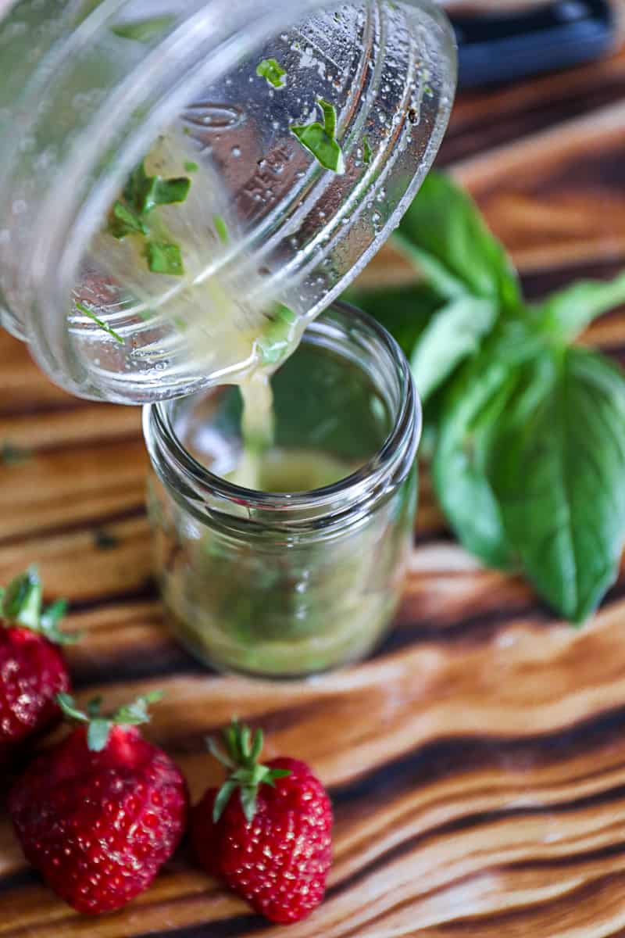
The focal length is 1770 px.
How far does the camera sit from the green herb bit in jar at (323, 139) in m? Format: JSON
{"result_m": 0.343}
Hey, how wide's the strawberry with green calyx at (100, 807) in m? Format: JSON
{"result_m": 0.036}
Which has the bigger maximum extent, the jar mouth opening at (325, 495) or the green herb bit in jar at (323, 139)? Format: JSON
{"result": "jar mouth opening"}
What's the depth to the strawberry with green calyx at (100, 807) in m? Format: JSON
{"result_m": 0.357}
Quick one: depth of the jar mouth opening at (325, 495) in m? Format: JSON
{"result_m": 0.350}
